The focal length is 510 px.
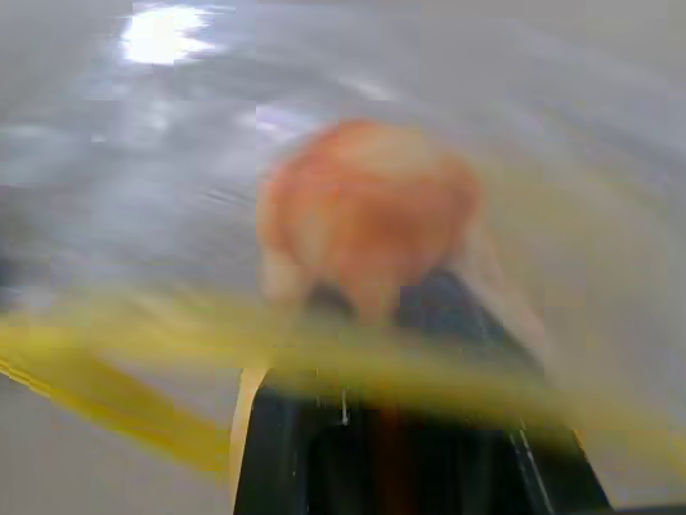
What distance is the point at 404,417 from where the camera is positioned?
2.88 inches

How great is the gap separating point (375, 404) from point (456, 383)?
0.01 meters

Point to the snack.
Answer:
(367, 210)

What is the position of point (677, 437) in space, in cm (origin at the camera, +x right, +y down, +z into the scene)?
(8.3, 4.5, 12.7)

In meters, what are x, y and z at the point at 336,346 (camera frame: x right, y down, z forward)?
(-0.001, 0.015, 0.086)

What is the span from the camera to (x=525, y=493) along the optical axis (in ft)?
0.20

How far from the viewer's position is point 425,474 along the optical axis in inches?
2.69

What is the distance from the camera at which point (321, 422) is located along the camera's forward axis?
6.7 cm

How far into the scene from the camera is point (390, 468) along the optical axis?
2.71 inches

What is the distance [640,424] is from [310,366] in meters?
0.10

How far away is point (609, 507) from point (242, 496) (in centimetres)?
4.2

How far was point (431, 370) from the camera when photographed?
81 mm

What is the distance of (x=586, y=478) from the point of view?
0.06 m

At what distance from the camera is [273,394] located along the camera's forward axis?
0.235 feet
